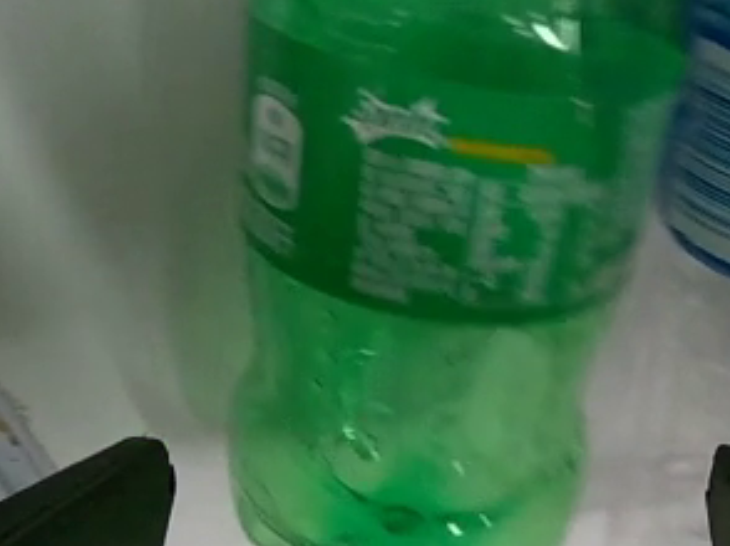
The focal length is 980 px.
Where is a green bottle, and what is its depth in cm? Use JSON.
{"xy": [505, 88], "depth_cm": 11.7}
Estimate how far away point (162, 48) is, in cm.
15.4
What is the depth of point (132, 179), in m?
0.16
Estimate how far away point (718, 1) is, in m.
0.15
